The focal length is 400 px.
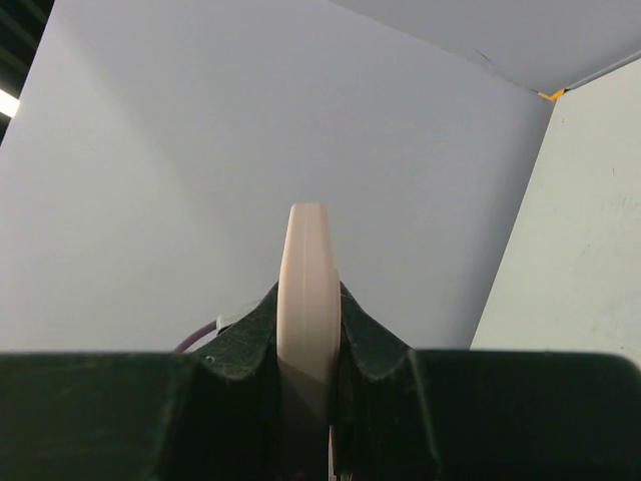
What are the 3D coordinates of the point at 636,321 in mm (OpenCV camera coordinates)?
(366, 94, 448)

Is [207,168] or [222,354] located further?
[207,168]

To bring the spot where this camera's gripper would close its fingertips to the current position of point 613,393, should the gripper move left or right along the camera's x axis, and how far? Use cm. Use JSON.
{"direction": "right", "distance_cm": 2.7}

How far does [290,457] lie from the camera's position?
0.09m

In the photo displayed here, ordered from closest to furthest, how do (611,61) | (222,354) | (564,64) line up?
(222,354), (611,61), (564,64)

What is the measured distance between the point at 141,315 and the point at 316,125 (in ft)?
1.56

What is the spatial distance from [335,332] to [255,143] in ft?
2.26

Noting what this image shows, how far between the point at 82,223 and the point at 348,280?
493 millimetres

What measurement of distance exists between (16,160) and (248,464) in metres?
0.83

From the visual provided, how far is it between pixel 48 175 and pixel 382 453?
2.676 ft

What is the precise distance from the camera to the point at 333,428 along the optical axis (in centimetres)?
9.1

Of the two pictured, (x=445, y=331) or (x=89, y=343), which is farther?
(x=445, y=331)

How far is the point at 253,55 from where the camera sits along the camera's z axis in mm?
739

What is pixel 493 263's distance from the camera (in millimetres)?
802

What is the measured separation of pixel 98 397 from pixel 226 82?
0.78 metres

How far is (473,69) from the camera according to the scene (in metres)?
0.80

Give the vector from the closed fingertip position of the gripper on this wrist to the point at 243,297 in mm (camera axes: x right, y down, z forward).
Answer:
(-135, 89, 583)

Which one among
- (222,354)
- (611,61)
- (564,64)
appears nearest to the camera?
(222,354)

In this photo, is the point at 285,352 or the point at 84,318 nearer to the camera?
the point at 285,352

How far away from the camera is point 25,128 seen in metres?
0.69

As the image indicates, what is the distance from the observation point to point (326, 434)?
0.285 ft

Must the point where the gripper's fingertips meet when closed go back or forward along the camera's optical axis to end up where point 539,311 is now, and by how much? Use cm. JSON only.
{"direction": "forward", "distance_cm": 45.6}

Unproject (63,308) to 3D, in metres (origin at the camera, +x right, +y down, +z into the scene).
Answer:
(-0.451, 0.122, 0.691)

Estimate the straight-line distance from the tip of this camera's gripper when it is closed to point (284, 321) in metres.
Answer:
0.06

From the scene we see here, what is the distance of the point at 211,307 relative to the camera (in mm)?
725

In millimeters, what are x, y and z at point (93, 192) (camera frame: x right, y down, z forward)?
(-402, -83, 699)

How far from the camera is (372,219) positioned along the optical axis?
30.30 inches
